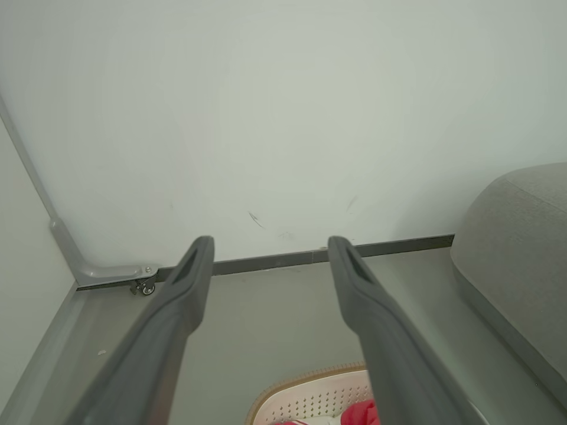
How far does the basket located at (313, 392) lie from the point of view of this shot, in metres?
Around 0.427 metres.

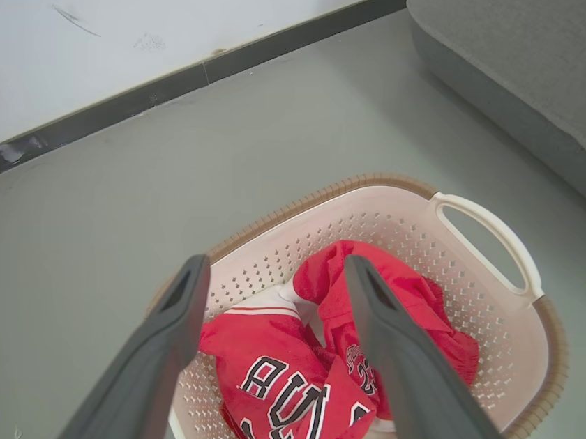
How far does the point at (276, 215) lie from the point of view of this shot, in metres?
Around 0.307 metres.

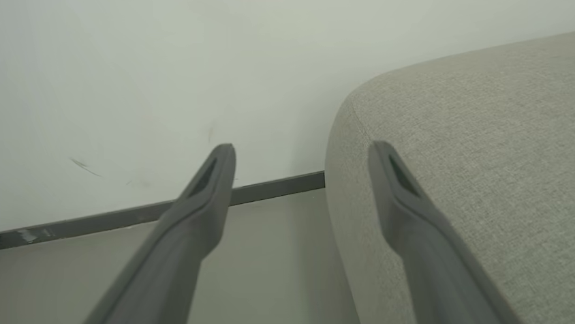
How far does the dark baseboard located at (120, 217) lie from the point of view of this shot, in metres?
Around 0.771 metres.

